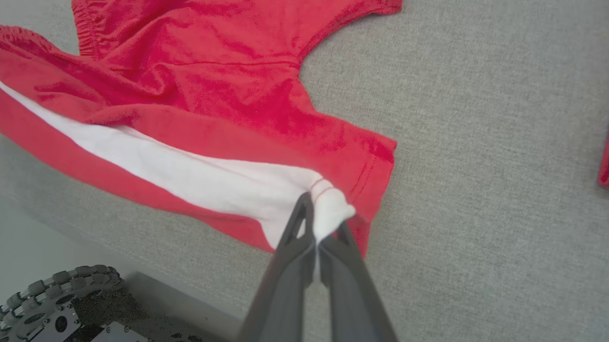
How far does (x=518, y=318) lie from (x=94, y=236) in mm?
316

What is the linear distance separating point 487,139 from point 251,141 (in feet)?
0.52

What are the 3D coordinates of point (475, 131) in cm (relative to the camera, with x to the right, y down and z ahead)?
(11.6, -2.7, 19.6)

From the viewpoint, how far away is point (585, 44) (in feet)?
0.66

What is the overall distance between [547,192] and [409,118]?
9.9 centimetres

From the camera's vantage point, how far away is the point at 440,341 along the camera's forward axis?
0.18 metres

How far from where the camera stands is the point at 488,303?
0.17 meters

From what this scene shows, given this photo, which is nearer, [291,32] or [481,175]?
[481,175]

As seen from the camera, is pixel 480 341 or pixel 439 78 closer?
pixel 480 341

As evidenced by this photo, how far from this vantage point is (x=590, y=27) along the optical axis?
204 mm

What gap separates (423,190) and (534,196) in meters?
0.07

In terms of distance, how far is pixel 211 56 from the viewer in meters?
0.23

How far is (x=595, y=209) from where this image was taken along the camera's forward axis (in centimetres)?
17.5

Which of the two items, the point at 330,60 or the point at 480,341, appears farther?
the point at 330,60

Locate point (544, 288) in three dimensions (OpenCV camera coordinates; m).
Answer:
(0.147, 0.072, 0.171)

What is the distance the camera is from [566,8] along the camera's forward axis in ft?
0.69

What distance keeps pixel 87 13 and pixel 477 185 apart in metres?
0.35

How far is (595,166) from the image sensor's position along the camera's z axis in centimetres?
18.0

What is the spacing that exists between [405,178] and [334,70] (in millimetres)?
96

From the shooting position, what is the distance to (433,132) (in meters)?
0.20

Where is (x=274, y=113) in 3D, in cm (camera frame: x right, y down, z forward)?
(-2.2, -4.2, 21.1)
